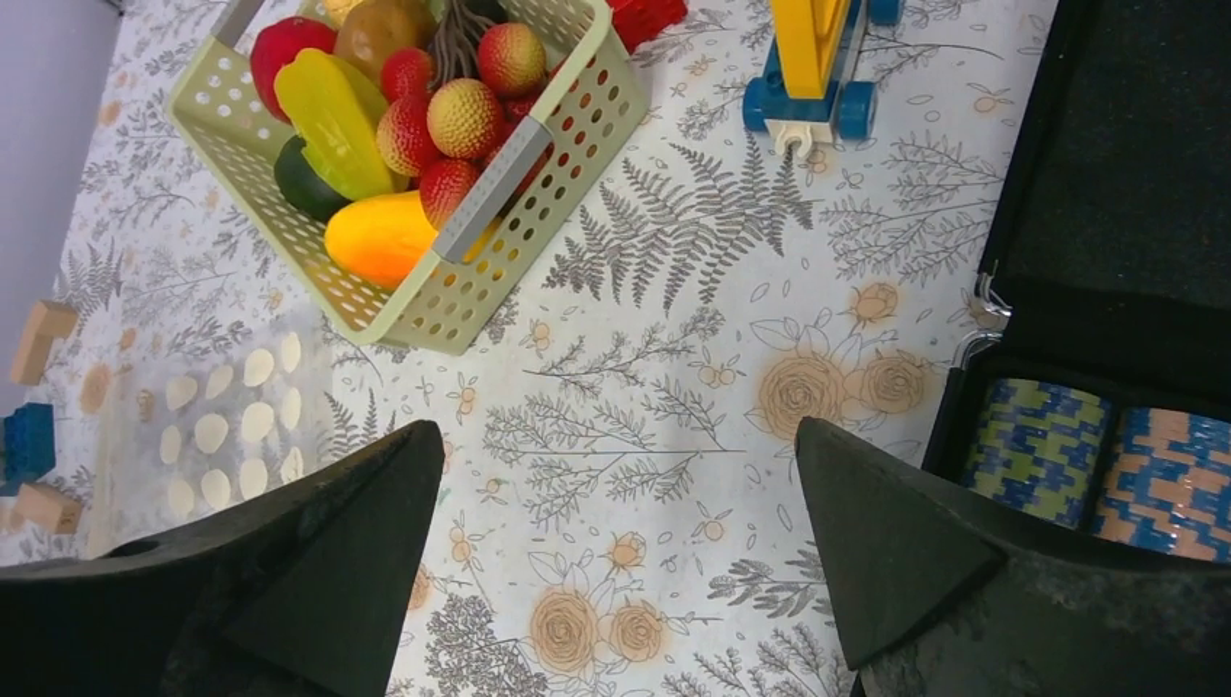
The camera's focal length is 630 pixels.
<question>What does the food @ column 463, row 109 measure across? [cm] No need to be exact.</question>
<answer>3 cm</answer>
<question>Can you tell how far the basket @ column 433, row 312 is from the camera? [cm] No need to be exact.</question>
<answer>34 cm</answer>
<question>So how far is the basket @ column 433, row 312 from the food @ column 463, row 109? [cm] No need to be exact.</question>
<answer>10 cm</answer>
